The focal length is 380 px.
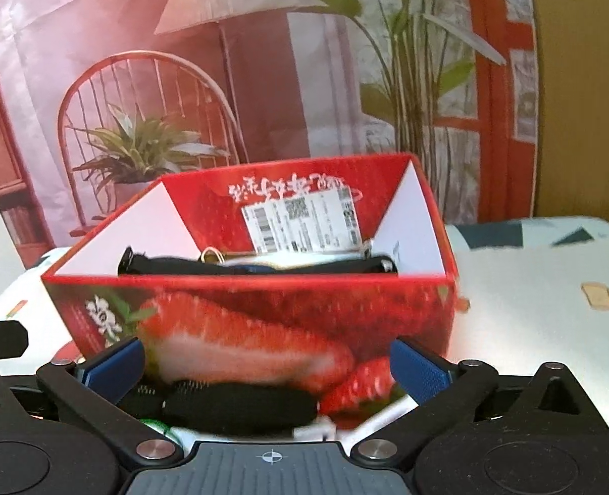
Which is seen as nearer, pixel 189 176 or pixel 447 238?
pixel 447 238

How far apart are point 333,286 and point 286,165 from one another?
243mm

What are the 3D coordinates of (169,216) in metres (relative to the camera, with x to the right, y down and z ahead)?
(-0.169, -0.039, 0.454)

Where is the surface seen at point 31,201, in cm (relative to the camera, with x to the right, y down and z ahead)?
(-67.5, -11.7, 76.1)

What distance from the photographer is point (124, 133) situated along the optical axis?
64.7cm

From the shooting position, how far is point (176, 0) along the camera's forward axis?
0.507 m

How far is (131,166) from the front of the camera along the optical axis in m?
0.682

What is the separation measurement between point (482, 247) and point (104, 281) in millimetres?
430

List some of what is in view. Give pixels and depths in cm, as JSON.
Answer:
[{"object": "black roll", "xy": [235, 405], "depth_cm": 24.5}]

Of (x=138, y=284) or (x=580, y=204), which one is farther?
(x=580, y=204)

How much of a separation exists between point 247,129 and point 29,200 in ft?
2.003

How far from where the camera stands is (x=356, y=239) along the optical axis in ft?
1.467

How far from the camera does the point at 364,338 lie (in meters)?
0.223

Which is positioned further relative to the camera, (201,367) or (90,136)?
(90,136)

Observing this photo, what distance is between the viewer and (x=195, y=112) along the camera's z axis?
24.10 inches

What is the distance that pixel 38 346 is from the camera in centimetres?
37.6

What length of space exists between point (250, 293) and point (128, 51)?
0.580m

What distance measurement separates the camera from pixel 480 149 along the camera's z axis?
0.567 m
